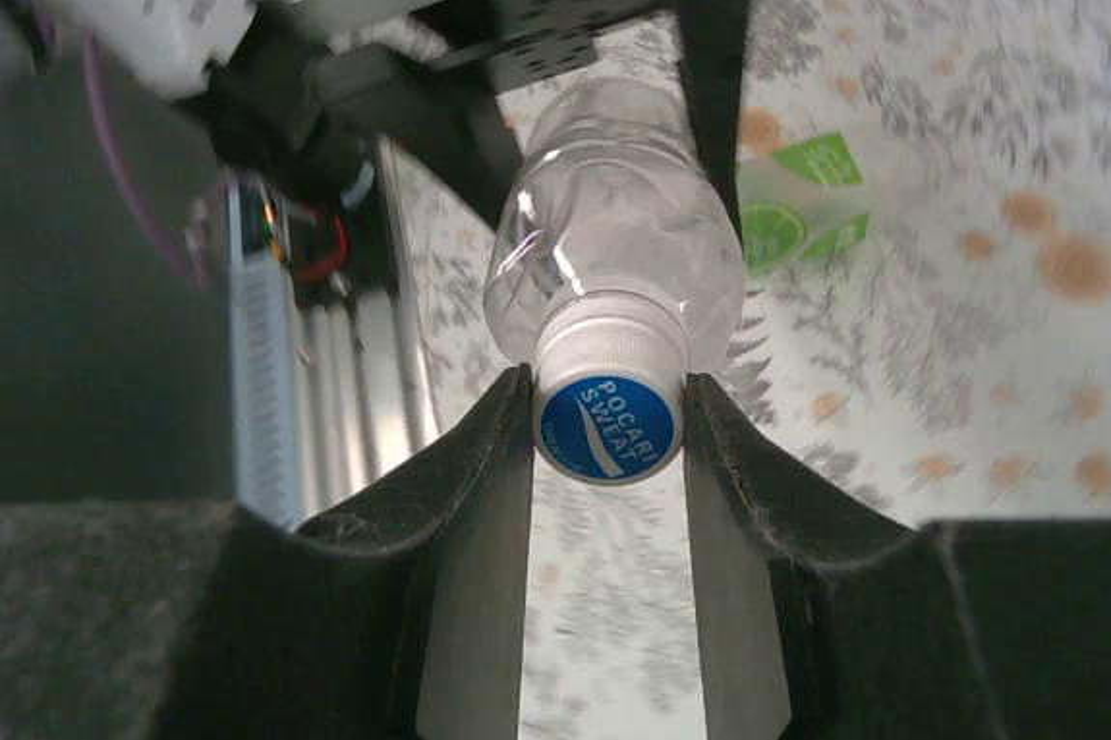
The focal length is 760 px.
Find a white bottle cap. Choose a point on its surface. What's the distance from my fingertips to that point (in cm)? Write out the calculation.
Where the fingertips would meet: at (613, 386), depth ≈ 14.9 cm
White bottle cap: at (611, 350), depth ≈ 14.0 cm
Forward = object depth - fingertip depth = 14.0 - 14.9 = -0.9 cm
Right of the fingertips ≈ 0.0 cm
Down from the fingertips ≈ -0.8 cm
Total distance = √(forward² + right² + down²) = √((-0.9)² + 0.0² + (-0.8)²) = 1.2 cm
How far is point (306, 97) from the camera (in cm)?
44.7
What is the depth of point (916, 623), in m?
0.032
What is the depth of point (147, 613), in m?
0.032
